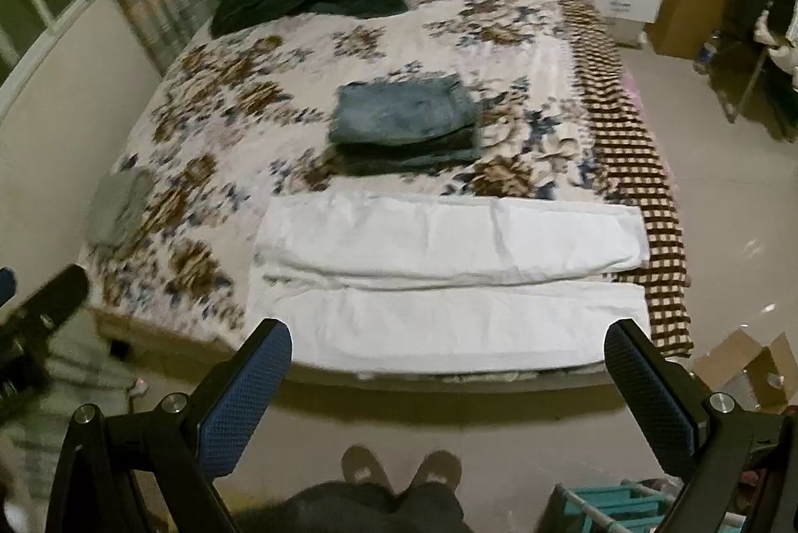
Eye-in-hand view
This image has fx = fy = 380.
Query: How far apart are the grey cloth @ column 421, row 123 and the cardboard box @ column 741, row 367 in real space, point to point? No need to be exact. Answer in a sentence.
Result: It's about 131 cm.
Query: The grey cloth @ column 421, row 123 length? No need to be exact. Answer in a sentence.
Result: My estimate is 33 cm.
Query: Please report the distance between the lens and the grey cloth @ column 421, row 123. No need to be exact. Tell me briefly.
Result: Close to 81 cm.
